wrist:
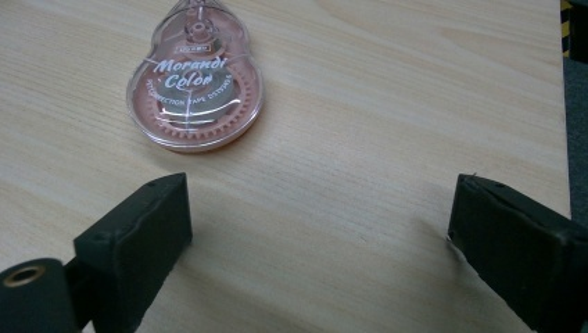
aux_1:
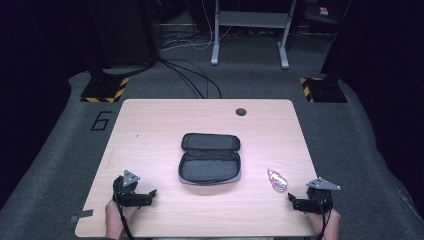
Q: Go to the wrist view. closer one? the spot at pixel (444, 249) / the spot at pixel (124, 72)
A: spot at pixel (444, 249)
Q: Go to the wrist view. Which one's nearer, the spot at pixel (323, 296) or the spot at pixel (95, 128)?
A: spot at pixel (323, 296)
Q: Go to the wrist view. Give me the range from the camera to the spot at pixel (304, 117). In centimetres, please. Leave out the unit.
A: 12.5
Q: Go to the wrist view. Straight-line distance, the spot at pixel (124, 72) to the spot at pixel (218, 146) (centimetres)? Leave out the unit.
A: 6.2
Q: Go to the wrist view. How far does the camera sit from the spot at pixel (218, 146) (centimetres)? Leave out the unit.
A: 11.1
